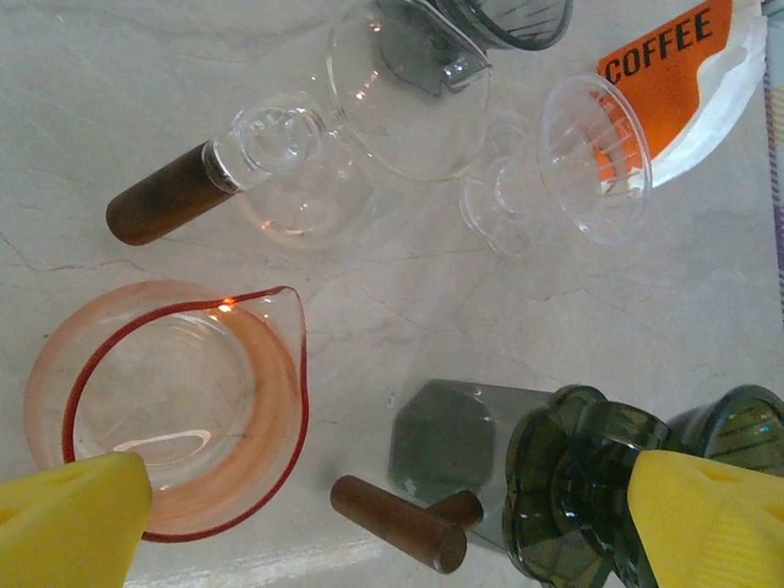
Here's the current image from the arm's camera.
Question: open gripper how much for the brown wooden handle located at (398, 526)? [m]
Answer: Around 0.019 meters, I'd say.

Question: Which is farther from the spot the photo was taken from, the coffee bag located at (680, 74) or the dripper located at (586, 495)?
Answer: That would be the coffee bag.

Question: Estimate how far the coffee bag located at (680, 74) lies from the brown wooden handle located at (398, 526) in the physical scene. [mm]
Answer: I get 393 millimeters.

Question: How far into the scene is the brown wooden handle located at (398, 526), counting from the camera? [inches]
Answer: Around 8.1 inches.

